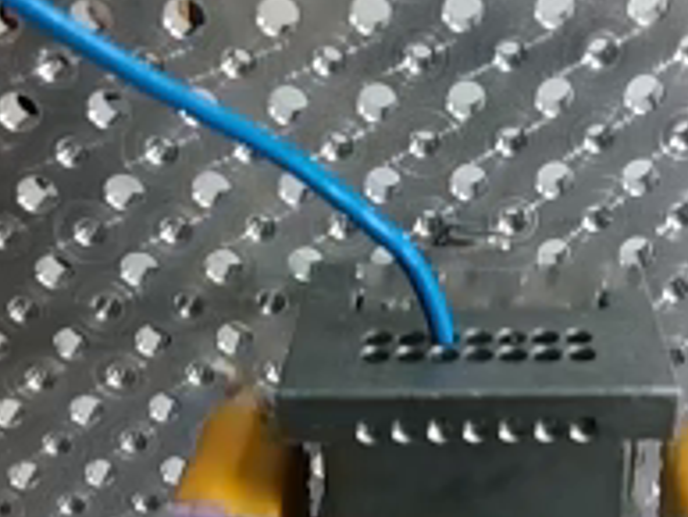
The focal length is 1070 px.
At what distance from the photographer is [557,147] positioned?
0.242 m

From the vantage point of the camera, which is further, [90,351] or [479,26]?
[90,351]

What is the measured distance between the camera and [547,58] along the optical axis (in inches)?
9.18

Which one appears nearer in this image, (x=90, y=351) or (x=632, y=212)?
(x=632, y=212)

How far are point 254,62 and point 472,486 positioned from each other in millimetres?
139

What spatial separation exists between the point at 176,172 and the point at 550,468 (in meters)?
0.151

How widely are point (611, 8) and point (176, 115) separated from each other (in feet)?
0.325

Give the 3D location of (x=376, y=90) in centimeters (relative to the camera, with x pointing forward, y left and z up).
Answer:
(24.0, -0.7, 3.7)

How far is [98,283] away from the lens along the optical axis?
268 mm

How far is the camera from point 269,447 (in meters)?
0.131

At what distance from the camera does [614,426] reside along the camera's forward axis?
0.393 feet

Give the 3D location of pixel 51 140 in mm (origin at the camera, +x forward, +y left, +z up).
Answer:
(253, 65, 26)

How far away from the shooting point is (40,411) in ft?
0.938

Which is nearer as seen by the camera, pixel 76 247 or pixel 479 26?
pixel 479 26

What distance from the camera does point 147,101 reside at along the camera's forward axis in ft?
0.809

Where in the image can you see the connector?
(468, 372)

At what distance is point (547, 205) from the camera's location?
0.248m

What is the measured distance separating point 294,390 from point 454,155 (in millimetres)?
130
